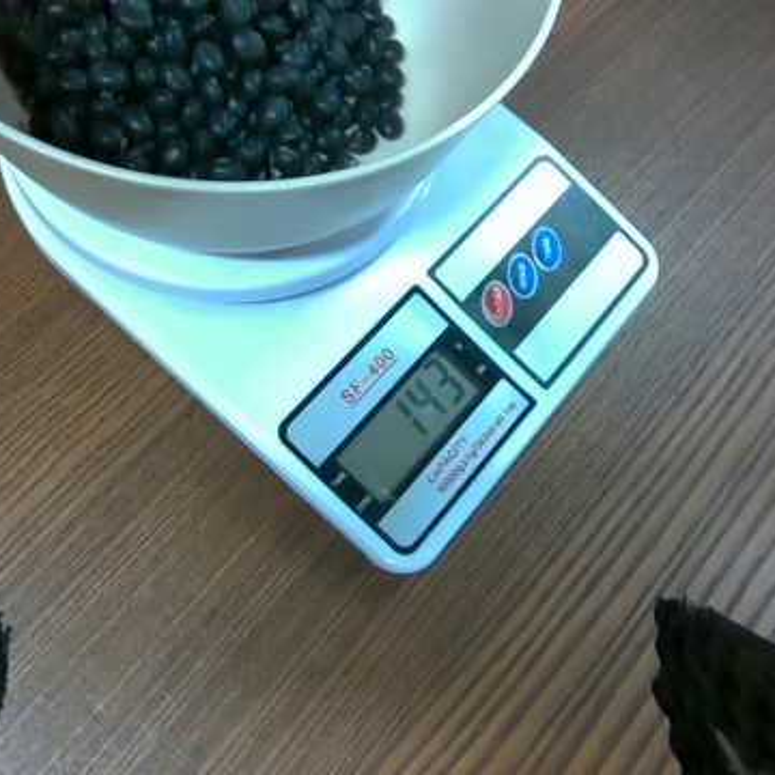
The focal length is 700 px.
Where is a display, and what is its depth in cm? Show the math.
Position in the image: (433, 399)
Opposite edges: (361, 483), (461, 367)
Apparent size = √((461 − 361)² + (483 − 367)²) = 153 px
True size ≈ 5.0 cm
Distance from the camera = focal length × true size ÷ apparent size = 700 × 5.0 ÷ 153 = 22.9 cm
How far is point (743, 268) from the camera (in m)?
0.277
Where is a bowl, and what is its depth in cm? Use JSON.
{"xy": [470, 39], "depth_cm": 20.5}
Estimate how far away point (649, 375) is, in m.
0.258
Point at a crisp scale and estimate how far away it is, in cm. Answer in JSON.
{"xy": [390, 347], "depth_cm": 22.3}
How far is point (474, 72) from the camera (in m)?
0.191
